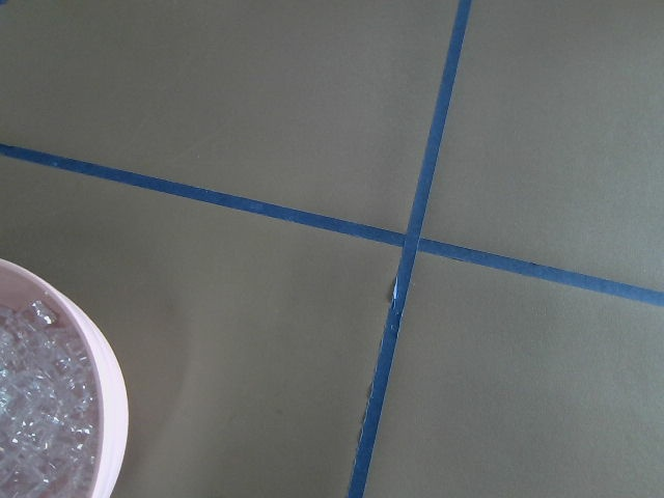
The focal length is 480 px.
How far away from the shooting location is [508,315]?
34.0 cm

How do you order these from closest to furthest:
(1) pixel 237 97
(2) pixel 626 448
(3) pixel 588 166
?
(2) pixel 626 448, (3) pixel 588 166, (1) pixel 237 97

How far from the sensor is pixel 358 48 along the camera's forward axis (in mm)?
399

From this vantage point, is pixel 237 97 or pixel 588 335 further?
pixel 237 97

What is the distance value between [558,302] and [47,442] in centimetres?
34.6

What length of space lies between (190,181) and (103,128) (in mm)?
89

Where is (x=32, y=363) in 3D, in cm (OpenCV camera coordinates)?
(-18.8, 7.3, 29.9)

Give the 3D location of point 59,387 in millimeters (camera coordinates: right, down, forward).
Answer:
(-169, 87, 296)

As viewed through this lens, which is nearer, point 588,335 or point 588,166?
point 588,335

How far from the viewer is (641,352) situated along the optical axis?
0.33 metres

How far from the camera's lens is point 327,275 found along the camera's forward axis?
1.157ft

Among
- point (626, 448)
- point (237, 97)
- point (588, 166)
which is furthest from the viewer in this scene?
point (237, 97)

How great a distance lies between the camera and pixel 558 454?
31.7 cm

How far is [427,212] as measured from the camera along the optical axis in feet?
1.19

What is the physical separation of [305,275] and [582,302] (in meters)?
0.20

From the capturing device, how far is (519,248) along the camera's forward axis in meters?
0.35

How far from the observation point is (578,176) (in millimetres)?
363

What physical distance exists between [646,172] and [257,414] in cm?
33.8

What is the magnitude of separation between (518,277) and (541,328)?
38 millimetres

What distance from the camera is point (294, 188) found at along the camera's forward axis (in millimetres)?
371

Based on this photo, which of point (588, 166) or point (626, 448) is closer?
point (626, 448)

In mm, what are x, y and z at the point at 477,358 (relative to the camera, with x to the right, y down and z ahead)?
(100, 77, 334)

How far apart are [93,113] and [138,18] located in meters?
0.10
